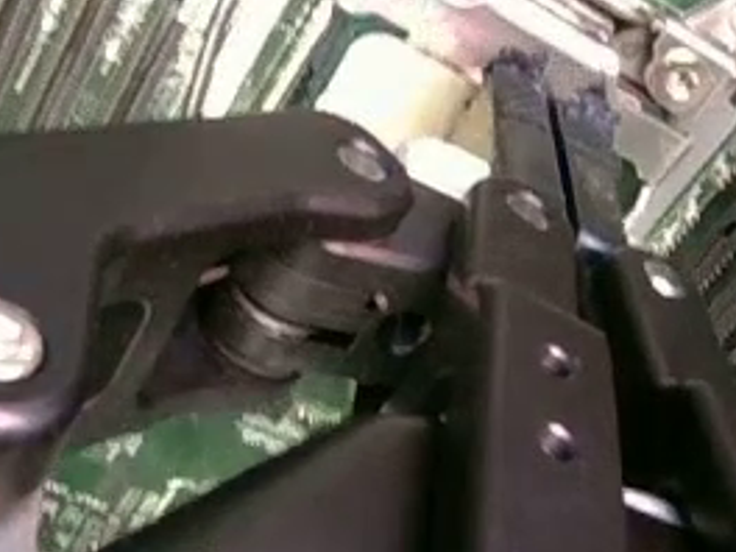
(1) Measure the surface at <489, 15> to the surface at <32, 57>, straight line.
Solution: 6.8cm.
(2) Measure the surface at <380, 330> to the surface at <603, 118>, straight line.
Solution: 6.0cm.
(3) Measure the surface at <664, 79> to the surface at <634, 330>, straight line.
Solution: 6.4cm.
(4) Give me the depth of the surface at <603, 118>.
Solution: 15.5cm.
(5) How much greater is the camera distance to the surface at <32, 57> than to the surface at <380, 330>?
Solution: 5.3cm.
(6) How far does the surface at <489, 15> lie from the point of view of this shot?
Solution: 15.7cm.
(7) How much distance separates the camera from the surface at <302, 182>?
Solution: 10.3cm.
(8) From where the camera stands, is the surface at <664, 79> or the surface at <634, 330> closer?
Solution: The surface at <634, 330>.
